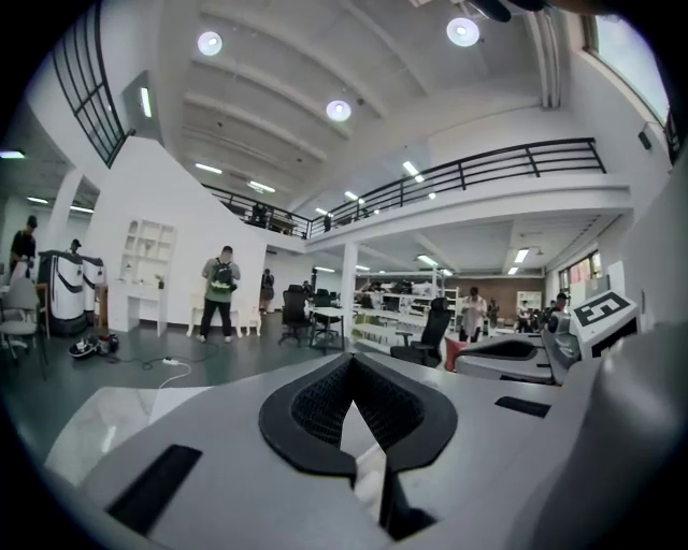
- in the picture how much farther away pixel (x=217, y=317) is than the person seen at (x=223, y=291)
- 44 centimeters
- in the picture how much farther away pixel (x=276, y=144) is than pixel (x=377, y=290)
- 124 centimeters
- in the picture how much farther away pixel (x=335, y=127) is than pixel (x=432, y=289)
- 167 centimeters
